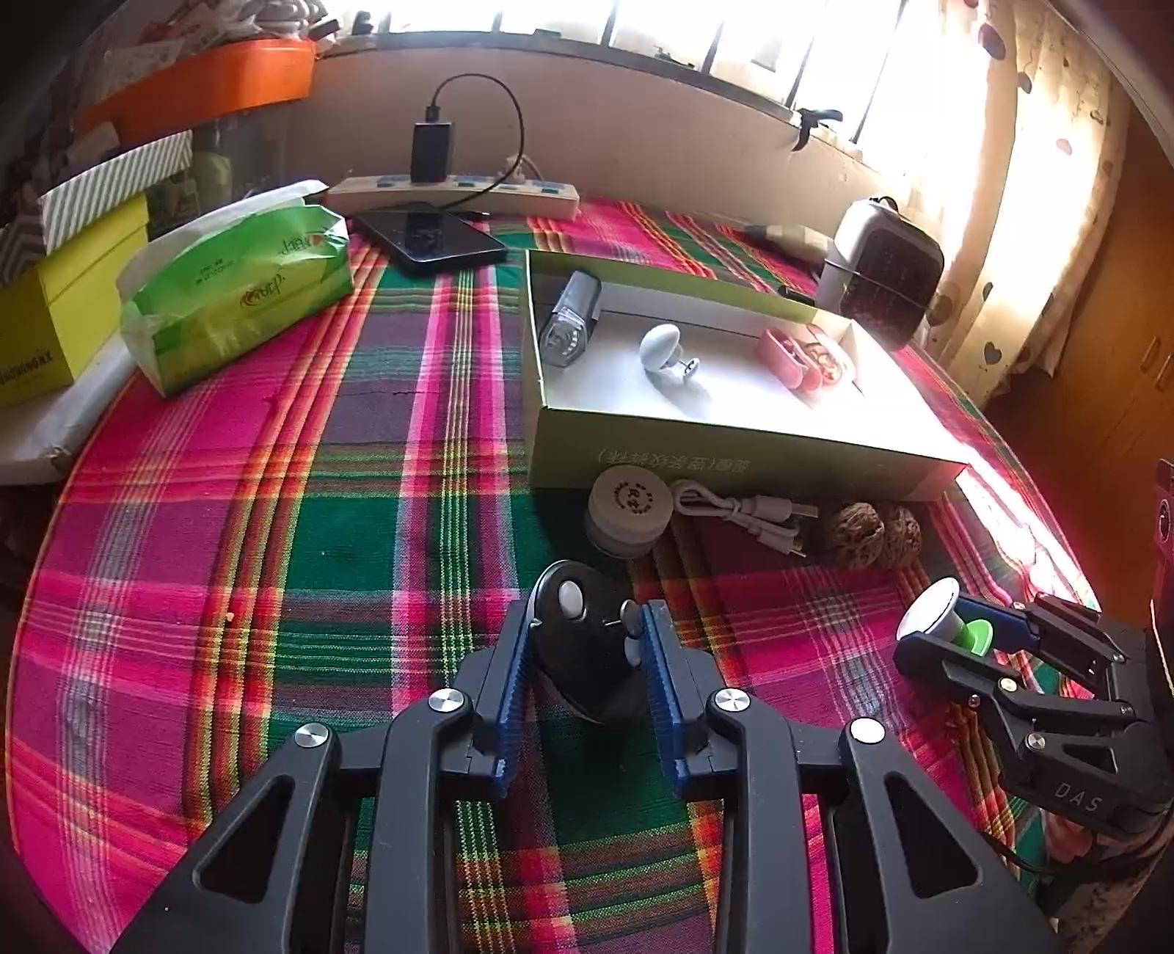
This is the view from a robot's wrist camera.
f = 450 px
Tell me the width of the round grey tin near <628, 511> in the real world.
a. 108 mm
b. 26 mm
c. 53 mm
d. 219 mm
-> b
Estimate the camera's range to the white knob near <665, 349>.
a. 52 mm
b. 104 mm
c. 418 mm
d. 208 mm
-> d
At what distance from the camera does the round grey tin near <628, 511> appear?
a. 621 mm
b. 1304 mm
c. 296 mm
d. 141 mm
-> d
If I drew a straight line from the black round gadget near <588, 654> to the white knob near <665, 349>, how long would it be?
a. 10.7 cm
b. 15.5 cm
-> b
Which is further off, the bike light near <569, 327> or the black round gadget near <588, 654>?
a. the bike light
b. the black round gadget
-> a
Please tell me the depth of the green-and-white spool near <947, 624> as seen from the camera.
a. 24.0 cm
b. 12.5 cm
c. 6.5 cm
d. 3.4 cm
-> b
